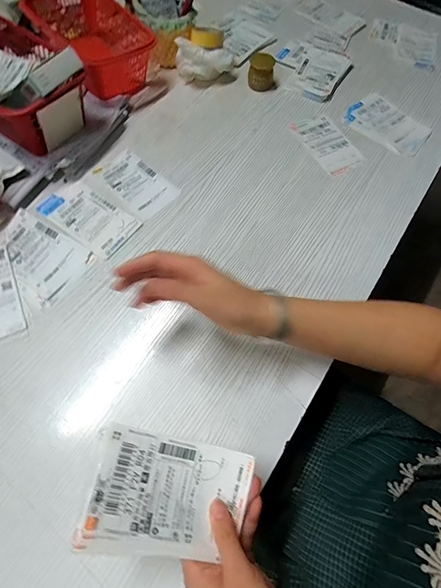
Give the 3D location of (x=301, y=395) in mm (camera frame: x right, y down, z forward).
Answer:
(97, 122, 395)

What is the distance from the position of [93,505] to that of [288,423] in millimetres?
220

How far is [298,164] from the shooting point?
54.6cm

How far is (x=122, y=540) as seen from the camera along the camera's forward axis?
244 mm

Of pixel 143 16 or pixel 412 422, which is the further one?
pixel 143 16

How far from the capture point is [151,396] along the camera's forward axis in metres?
0.387

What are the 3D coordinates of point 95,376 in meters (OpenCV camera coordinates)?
(-0.150, 0.098, 0.394)

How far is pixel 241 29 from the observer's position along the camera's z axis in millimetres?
677

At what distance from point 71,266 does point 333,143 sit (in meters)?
0.469

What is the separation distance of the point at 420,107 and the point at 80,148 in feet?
2.057

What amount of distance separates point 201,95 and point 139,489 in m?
0.618

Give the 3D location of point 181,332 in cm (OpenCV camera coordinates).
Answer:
(-5.0, 4.9, 41.9)

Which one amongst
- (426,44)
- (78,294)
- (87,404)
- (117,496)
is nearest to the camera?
(117,496)

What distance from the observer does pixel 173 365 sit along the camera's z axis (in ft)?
1.328

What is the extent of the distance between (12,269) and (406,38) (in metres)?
0.857

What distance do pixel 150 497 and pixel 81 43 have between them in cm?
77.8

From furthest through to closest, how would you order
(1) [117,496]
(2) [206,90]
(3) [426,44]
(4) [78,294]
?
(3) [426,44] > (2) [206,90] > (4) [78,294] > (1) [117,496]

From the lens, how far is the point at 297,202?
1.687 ft

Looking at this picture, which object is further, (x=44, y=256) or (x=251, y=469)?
(x=44, y=256)

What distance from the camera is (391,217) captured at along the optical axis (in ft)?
1.652

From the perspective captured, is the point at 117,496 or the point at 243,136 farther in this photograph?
the point at 243,136

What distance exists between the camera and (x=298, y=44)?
0.648 meters

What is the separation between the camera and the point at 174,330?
1.372 feet
